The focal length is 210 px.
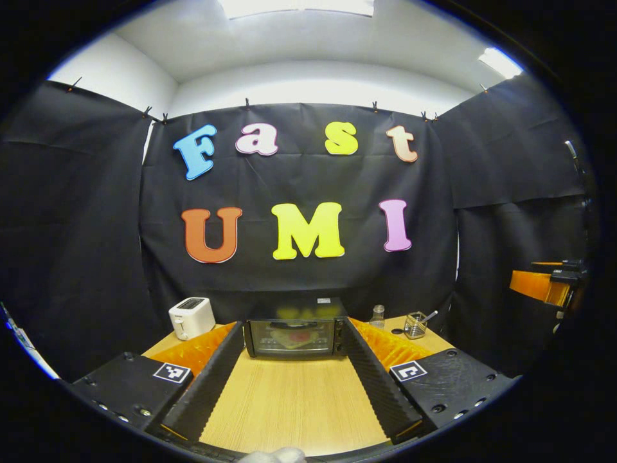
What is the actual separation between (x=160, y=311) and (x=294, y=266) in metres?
0.787

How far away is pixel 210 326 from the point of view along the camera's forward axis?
0.727 meters

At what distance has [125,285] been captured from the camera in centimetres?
64.2

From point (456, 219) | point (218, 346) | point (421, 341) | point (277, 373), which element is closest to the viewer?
point (218, 346)

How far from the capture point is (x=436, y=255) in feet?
3.147

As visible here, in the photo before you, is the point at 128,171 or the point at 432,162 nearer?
the point at 128,171

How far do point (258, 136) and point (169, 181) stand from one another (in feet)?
1.804

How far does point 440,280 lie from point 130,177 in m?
1.780

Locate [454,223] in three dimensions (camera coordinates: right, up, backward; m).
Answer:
(0.842, 0.058, -0.970)

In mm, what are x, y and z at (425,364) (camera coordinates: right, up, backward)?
(55, -68, -63)

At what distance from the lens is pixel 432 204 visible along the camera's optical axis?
3.242ft

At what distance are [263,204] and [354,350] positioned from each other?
915 millimetres

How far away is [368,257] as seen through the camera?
37.39 inches

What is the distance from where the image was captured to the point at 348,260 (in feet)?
3.100

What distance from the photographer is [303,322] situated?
21.17 inches

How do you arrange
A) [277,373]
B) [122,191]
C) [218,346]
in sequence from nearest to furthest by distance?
[218,346] → [277,373] → [122,191]

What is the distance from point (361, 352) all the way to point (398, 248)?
960 mm

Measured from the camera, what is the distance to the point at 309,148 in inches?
39.00

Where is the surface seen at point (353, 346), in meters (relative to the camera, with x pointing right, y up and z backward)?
(0.031, -0.085, -0.112)

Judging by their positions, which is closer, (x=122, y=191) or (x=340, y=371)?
(x=340, y=371)

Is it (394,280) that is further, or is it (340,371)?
(394,280)

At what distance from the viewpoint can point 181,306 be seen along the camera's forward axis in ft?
2.131

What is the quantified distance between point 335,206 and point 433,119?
3.395ft
